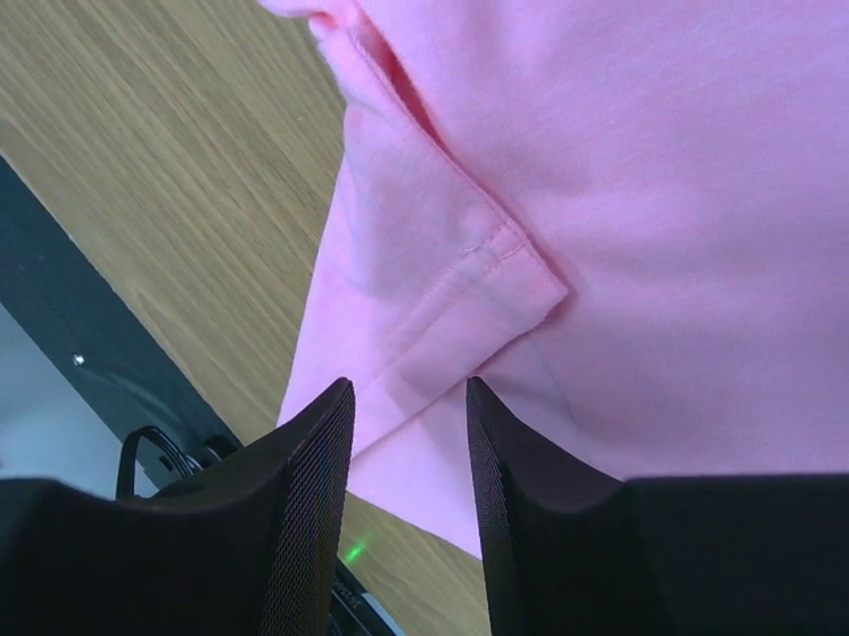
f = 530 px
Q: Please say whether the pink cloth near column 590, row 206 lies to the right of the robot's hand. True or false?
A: true
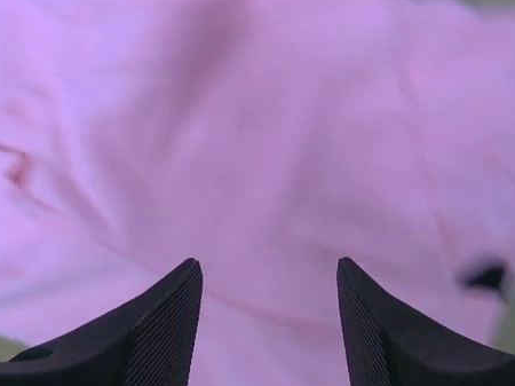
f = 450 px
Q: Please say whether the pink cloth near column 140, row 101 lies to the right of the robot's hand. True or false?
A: false
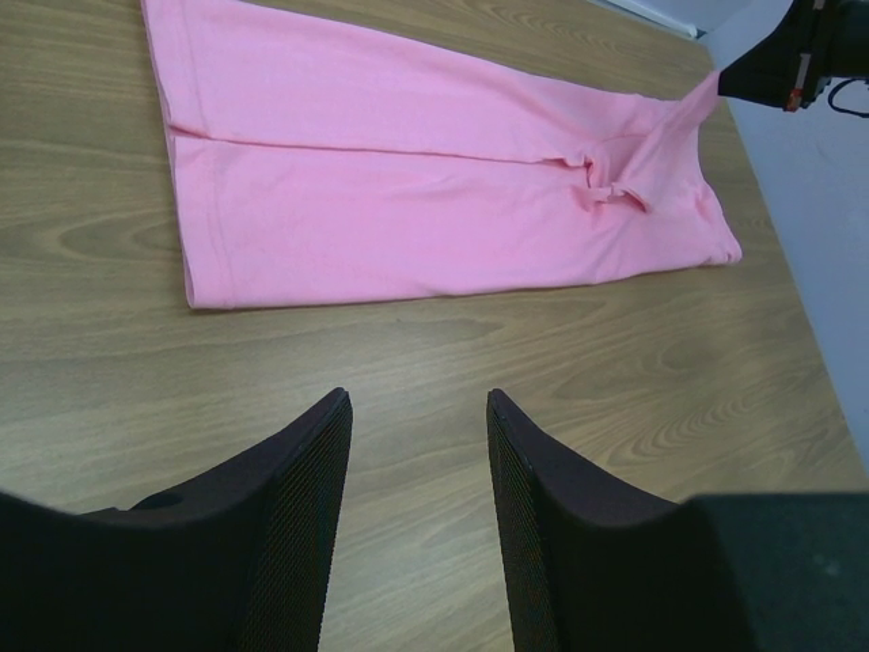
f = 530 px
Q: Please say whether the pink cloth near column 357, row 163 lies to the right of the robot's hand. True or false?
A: false
